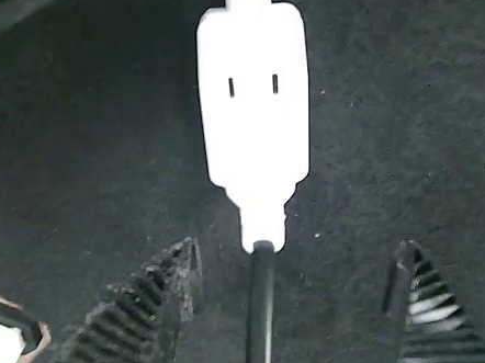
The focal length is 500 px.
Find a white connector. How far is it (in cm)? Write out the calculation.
Location: (251, 45)
Opposite edges: (202, 117), (308, 111)
Span in the image = √((308 − 202)² + (117 − 111)²) = 106 px
Physical span ≈ 2.9 cm
Distance = focal length × physical span ÷ span in the image = 500 × 2.9 ÷ 106 = 13.7 cm
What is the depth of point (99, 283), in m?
0.189
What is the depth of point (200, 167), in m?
0.166
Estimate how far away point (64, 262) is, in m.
0.185
